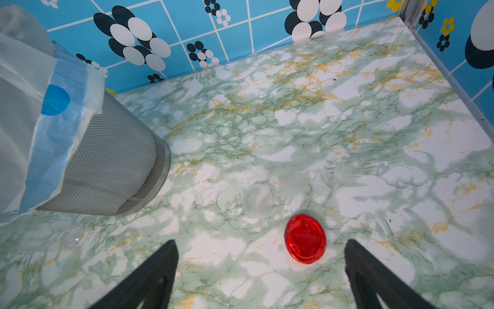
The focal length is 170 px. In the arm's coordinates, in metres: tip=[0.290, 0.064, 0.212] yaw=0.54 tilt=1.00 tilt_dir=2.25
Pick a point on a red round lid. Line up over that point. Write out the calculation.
Red round lid: at (304, 232)
Where the gripper would land: (286, 255)
Gap right in the image ≈ 0.031 m
Gap up in the image ≈ 0.028 m
Image right, in the arm's axes = (cos(yaw), sin(yaw)) = (cos(0.54), sin(0.54)) = (0.858, 0.514)
Image up, in the arm's axes = (-sin(yaw), cos(yaw)) = (-0.514, 0.858)
Move = gap right × image right + gap up × image up = 0.031 × (0.858, 0.514) + 0.028 × (-0.514, 0.858) = (0.012, 0.040) m
New position = tip + move = (0.290, 0.064) + (0.012, 0.040) = (0.302, 0.104) m
Length of the move = √(0.012² + 0.040²) = 0.042 m
Lined up before moving (within 0.02 m)? 0.042 ≥ 0.02, so no
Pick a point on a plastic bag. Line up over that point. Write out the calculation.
Plastic bag: at (52, 87)
Where the gripper would land: (286, 255)
Gap right in the image ≈ -0.201 m
Gap up in the image ≈ 0.131 m
Image right, in the arm's axes = (cos(yaw), sin(yaw)) = (cos(0.54), sin(0.54)) = (0.858, 0.514)
Image up, in the arm's axes = (-sin(yaw), cos(yaw)) = (-0.514, 0.858)
Move = gap right × image right + gap up × image up = -0.201 × (0.858, 0.514) + 0.131 × (-0.514, 0.858) = (-0.240, 0.009) m
New position = tip + move = (0.290, 0.064) + (-0.240, 0.009) = (0.050, 0.073) m
Length of the move = √((-0.240)² + 0.009²) = 0.240 m
Lined up before moving (within 0.02 m)? 0.240 ≥ 0.02, so no
